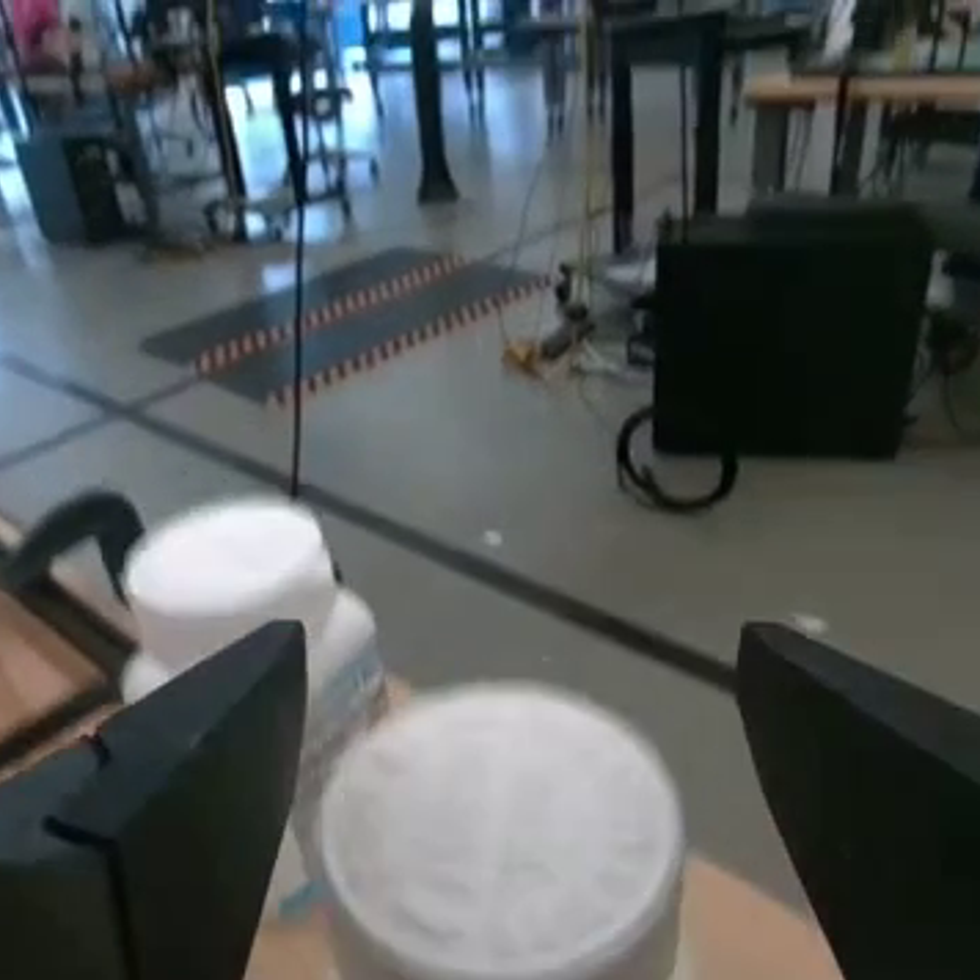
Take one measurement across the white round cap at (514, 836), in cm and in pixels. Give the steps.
Physical size ≈ 4.3 cm
Endpoints: (320, 836), (681, 836)
Apparent size = 681 - 320 = 361 px
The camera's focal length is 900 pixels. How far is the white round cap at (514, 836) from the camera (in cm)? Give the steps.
Distance = focal length · physical size / apparent size = 900 · 4.3 / 361 = 10.7 cm
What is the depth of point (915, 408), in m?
2.492
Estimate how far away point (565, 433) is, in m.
2.572
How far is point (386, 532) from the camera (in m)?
2.224
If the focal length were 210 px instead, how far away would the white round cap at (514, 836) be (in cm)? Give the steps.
Distance = focal length · physical size / apparent size = 210 · 4.3 / 361 = 2.5 cm
